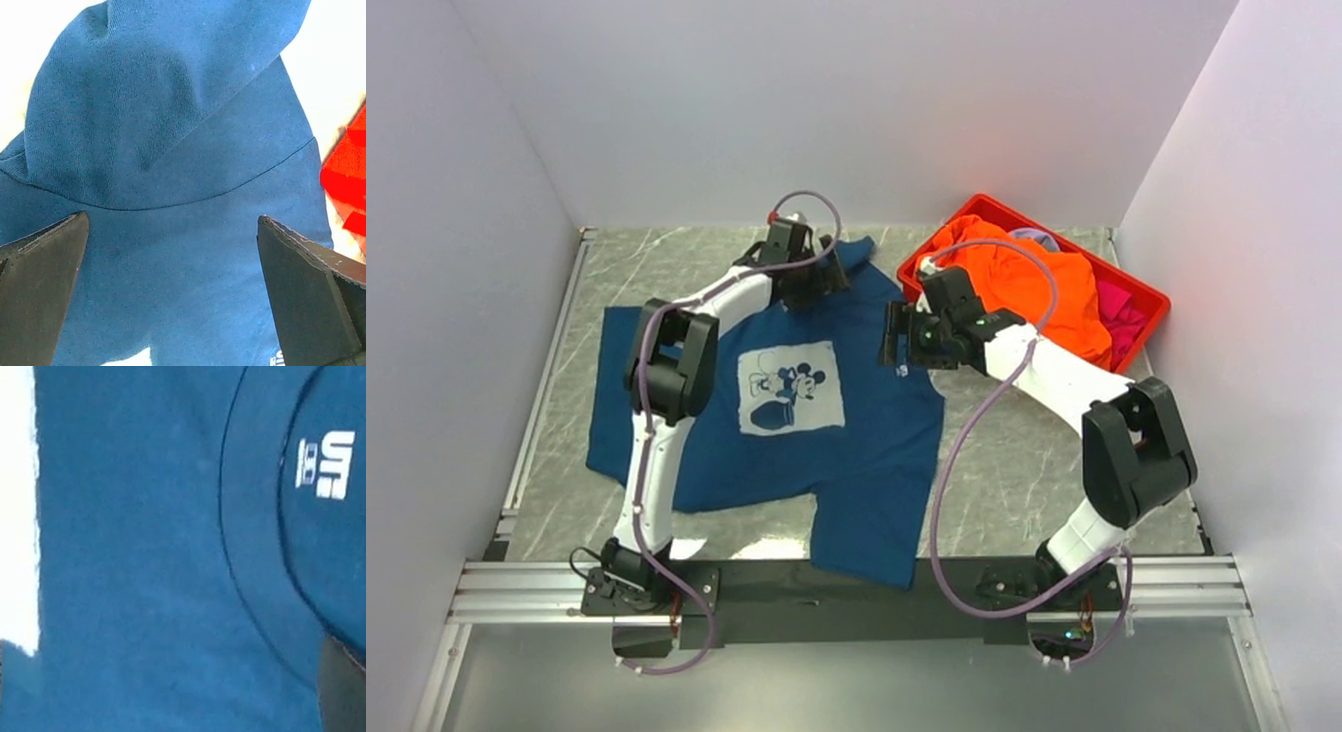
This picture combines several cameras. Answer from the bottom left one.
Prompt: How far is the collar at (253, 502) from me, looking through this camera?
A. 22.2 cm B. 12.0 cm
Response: A. 22.2 cm

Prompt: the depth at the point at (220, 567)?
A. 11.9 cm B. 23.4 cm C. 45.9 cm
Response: B. 23.4 cm

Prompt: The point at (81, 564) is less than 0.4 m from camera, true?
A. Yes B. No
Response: A. Yes

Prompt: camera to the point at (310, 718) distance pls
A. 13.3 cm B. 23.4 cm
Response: B. 23.4 cm

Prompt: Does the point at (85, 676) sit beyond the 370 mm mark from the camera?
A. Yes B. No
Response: B. No

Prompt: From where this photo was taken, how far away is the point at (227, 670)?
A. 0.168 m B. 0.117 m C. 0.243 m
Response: C. 0.243 m

